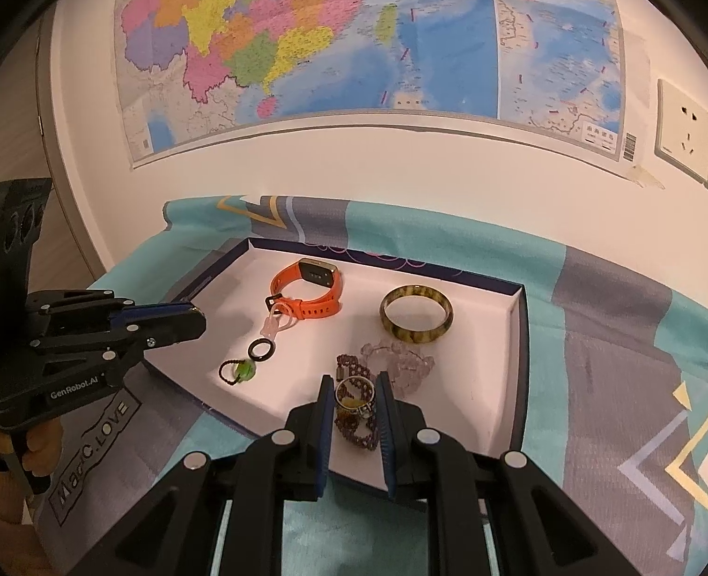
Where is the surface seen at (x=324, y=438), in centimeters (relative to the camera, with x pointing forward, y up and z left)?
(7.7, -4.5, 0.9)

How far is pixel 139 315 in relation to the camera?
13.2 centimetres

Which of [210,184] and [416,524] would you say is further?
[210,184]

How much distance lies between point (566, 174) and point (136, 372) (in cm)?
46.0

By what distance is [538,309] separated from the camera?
22.7cm

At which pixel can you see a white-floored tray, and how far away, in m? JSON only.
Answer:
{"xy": [522, 364], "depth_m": 0.164}

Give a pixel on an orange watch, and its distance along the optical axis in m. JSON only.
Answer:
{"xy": [318, 273], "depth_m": 0.271}

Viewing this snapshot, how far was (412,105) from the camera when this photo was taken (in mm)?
247

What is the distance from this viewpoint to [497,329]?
218 mm

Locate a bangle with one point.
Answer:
(416, 336)

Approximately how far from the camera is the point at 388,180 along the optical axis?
30.9 cm

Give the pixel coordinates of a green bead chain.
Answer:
(244, 370)

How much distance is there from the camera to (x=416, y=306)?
0.247 metres

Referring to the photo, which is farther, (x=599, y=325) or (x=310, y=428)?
(x=599, y=325)

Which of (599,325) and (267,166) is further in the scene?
(267,166)

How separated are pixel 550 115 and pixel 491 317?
0.207 metres

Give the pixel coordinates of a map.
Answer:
[351,59]

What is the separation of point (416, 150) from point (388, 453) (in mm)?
287

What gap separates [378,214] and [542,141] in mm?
201

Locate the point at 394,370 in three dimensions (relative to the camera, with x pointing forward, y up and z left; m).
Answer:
(0.184, -0.055, -0.027)

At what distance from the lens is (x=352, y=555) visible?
10.1cm

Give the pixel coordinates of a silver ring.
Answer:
(356,380)

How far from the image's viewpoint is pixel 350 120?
0.937 feet
